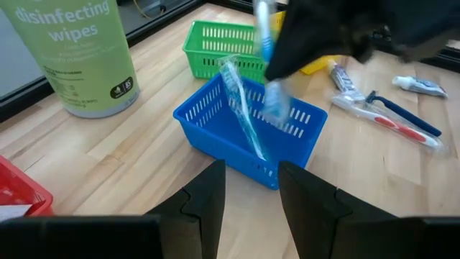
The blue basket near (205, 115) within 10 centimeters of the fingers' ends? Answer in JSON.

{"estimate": false}

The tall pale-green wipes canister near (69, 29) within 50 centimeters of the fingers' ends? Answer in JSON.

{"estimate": true}

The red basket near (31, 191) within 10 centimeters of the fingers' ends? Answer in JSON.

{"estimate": false}

